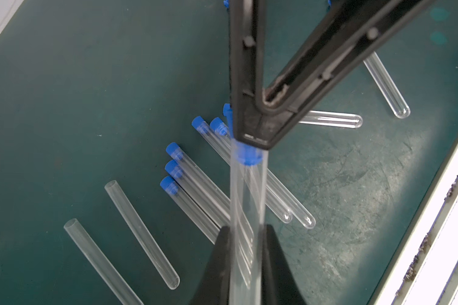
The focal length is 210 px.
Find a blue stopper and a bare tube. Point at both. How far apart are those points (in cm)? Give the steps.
Blue stopper: pixel (168, 183), depth ≈ 25.2 cm
Bare tube: pixel (154, 252), depth ≈ 24.6 cm
Difference across the image ≈ 7.7 cm
Depth difference = 25.2 − 24.6 = 0.6 cm
Distance = √(difference across the image² + depth difference²) = √(7.7² + 0.6²) = 7.7 cm
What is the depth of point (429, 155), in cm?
20.7
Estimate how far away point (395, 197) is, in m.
0.206
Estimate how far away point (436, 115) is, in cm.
21.2
